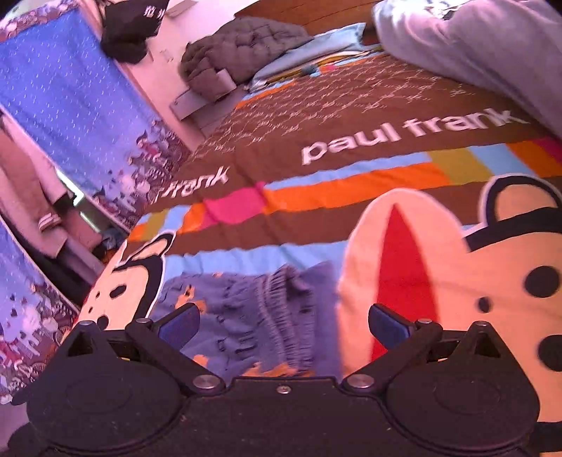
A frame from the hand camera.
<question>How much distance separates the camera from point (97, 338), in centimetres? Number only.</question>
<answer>6.6</answer>
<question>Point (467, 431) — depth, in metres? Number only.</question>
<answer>0.032</answer>
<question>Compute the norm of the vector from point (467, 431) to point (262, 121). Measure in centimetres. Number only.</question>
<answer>78.7</answer>
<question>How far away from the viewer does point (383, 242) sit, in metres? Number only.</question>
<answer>0.246</answer>
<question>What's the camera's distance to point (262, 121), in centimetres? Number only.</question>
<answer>70.7</answer>
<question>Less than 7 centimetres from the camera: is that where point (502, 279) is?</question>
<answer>No</answer>
